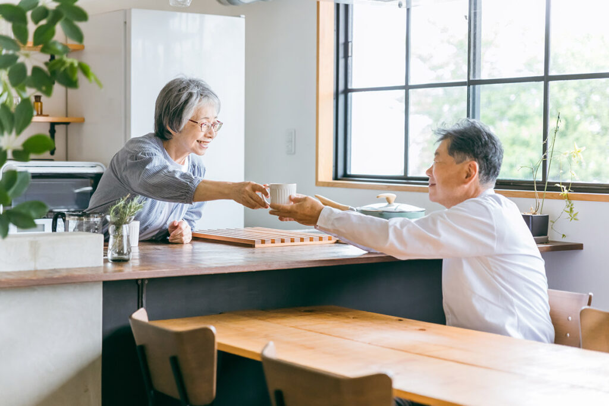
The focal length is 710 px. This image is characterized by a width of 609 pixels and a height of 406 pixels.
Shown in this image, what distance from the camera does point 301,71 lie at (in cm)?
477

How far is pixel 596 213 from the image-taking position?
126 inches

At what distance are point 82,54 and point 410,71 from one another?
7.15 feet

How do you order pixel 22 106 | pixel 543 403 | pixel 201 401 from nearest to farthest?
1. pixel 22 106
2. pixel 543 403
3. pixel 201 401

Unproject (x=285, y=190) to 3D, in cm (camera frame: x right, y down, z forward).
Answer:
(-6, -4, 232)

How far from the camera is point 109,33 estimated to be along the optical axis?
4328mm

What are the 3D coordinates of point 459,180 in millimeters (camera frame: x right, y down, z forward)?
(497, -73, 2268)

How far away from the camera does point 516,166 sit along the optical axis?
144 inches

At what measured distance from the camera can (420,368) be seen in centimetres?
155

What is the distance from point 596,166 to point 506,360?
1.99 meters

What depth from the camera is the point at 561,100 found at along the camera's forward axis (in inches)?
136

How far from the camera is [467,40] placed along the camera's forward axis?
3910mm

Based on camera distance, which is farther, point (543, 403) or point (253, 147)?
point (253, 147)

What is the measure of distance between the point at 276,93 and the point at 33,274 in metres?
3.33

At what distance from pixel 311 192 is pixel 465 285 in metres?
2.65

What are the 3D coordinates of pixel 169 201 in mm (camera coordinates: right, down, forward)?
(-481, -6, 2523)

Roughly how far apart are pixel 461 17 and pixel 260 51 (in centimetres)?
162

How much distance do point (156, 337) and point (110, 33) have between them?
9.98ft

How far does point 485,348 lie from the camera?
5.78 ft

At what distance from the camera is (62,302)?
1874mm

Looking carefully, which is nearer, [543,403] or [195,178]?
[543,403]

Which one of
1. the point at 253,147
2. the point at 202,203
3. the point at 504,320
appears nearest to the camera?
the point at 504,320

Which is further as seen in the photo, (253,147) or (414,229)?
(253,147)
